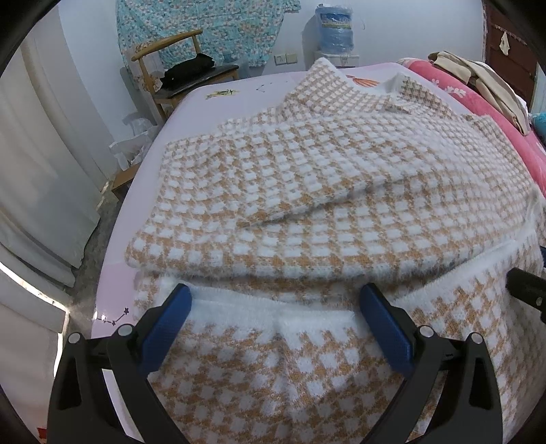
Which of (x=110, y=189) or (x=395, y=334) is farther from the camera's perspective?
(x=110, y=189)

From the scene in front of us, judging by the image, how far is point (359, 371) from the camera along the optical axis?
7.4 cm

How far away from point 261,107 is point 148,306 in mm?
305

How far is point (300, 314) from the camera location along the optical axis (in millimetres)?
98

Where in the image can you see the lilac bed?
(212, 113)

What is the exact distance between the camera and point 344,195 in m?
0.120

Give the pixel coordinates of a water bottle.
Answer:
(336,34)

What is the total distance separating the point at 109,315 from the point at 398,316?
0.681 ft

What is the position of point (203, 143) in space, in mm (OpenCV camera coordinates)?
(-64, -81, 182)

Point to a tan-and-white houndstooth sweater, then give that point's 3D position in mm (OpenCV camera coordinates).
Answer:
(341, 191), at (43, -21, 120)

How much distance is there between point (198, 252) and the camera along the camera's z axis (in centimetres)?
10.8

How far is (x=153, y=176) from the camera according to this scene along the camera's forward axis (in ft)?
0.749

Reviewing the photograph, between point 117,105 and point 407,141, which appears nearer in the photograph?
point 407,141

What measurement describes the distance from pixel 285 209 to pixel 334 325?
0.230 feet

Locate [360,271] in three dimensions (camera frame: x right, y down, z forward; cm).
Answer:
(4.3, 2.1, 9.2)

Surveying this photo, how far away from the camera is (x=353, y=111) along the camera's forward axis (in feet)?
0.700

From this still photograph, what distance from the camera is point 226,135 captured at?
6.99 inches

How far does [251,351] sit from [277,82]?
1.487ft

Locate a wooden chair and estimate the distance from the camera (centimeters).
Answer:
(199, 78), 79.9 centimeters

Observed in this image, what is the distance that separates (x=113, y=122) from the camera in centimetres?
100.4

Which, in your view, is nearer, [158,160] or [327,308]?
[327,308]
